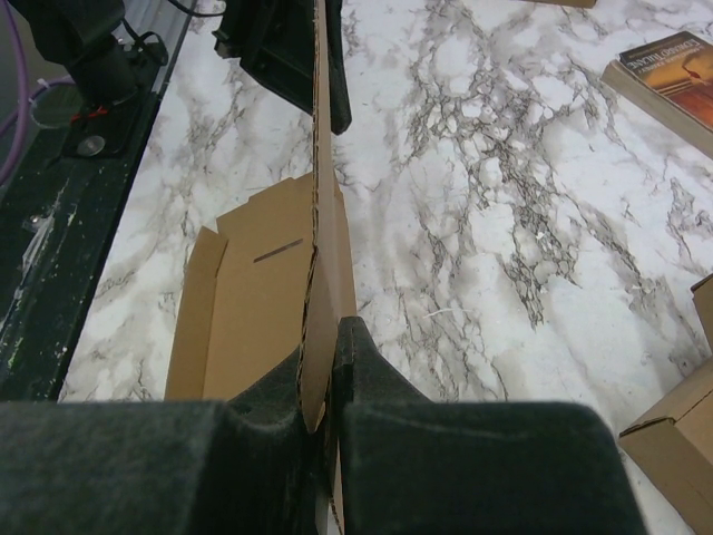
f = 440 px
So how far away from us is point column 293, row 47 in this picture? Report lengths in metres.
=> approximately 0.303 meters
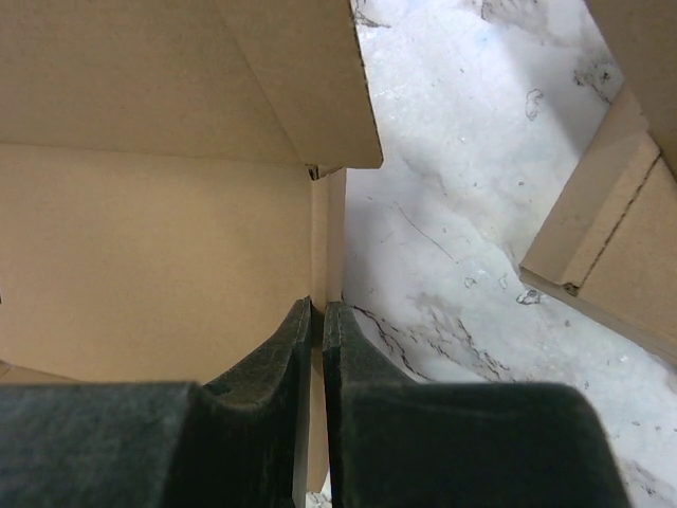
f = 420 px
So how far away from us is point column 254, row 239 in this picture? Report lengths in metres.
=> approximately 0.174 meters
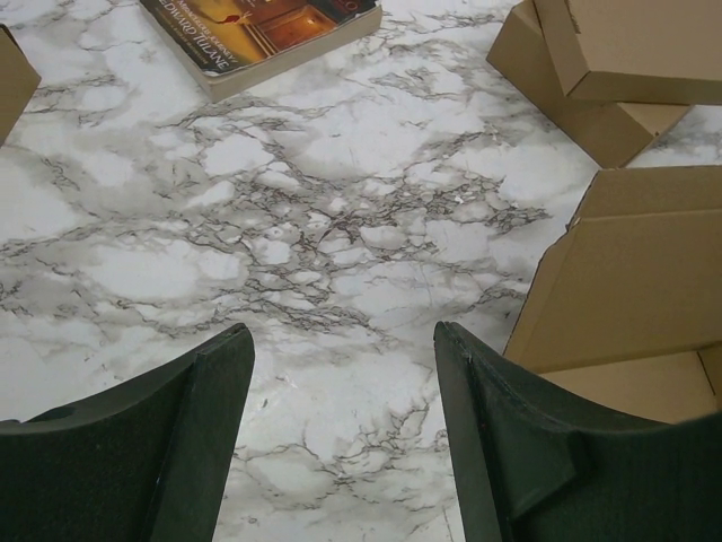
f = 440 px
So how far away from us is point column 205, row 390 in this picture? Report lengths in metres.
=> approximately 0.102 meters
